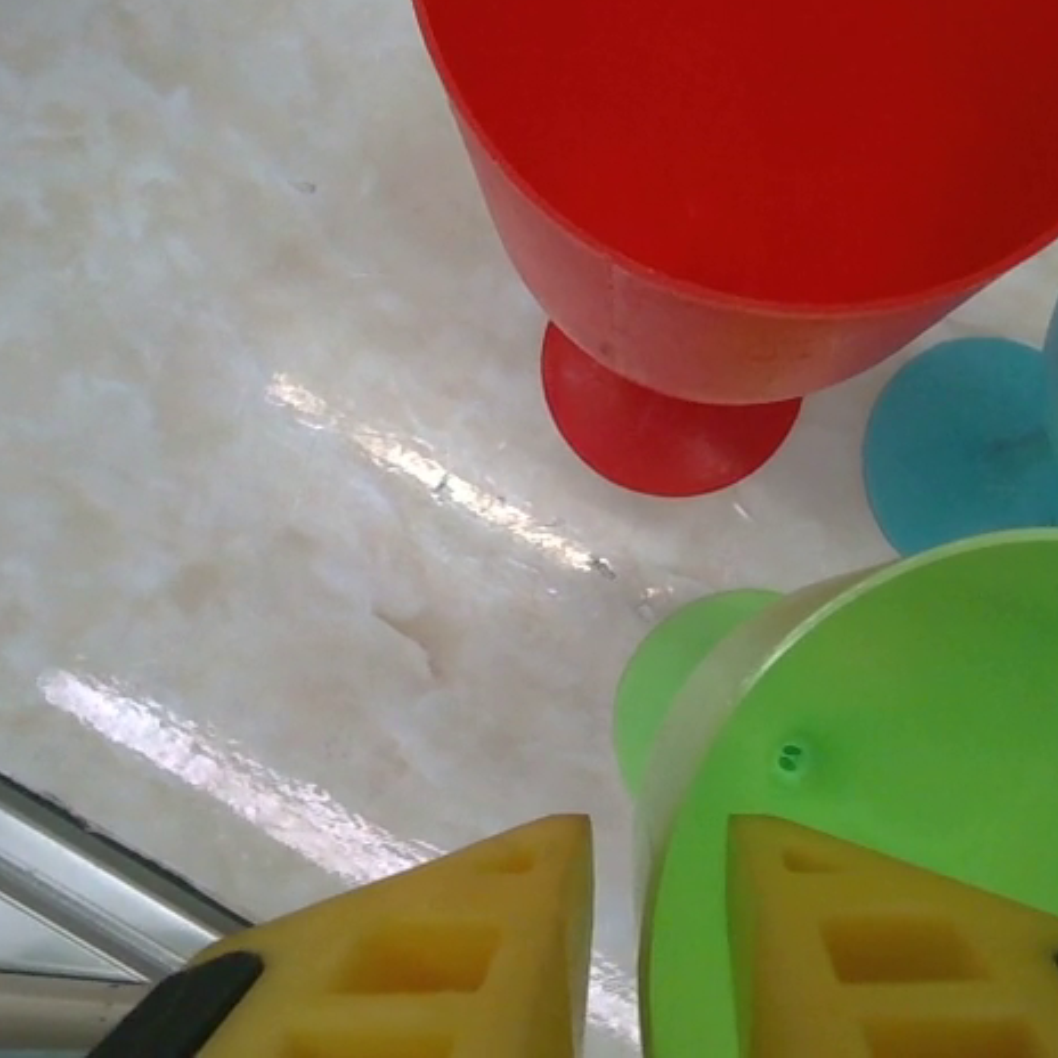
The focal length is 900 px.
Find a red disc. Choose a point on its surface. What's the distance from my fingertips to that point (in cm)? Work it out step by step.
Where the fingertips would meet: at (661, 859), depth ≈ 9.3 cm
Red disc: at (650, 443), depth ≈ 25.0 cm
Ahead = object depth - fingertip depth = 25.0 - 9.3 = 15.7 cm
Right of the fingertips ≈ -0.2 cm
Down from the fingertips ≈ -5.7 cm
Straight-line distance = √(ahead² + right² + down²) = √(15.7² + (-0.2)² + (-5.7)²) = 16.7 cm
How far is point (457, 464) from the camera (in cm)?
24.7
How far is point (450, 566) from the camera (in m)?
0.244
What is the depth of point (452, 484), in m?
0.247
